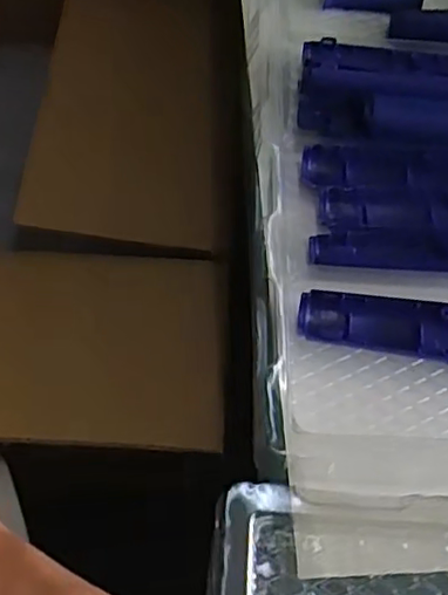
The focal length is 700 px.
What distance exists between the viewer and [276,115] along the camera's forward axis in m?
0.50

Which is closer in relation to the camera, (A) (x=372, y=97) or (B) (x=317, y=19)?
(A) (x=372, y=97)

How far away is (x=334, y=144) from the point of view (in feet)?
1.57

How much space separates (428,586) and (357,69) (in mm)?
346

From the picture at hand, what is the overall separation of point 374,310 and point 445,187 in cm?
11.0

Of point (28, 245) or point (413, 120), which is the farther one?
point (28, 245)

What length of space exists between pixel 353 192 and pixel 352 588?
23.9 centimetres

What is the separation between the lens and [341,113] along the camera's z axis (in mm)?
482

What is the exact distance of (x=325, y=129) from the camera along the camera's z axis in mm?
482

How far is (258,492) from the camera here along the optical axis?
34.0 cm

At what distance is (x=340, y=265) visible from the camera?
1.411 ft

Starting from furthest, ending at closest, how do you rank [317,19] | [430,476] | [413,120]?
[317,19]
[413,120]
[430,476]

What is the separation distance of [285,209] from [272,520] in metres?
0.20

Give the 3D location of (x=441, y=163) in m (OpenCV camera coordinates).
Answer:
(0.149, -0.092, 0.472)

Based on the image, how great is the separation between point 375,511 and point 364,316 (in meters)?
0.12

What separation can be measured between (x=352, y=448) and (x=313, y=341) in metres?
0.07

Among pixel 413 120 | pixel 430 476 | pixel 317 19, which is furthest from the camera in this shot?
pixel 317 19

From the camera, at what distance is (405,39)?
0.54 meters

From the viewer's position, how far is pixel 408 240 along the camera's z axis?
449 mm

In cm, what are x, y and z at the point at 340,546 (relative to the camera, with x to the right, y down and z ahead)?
(5.9, 12.4, 36.0)

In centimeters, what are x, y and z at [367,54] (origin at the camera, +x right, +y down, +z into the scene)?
(11.1, -18.8, 52.8)

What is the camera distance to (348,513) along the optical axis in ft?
1.14
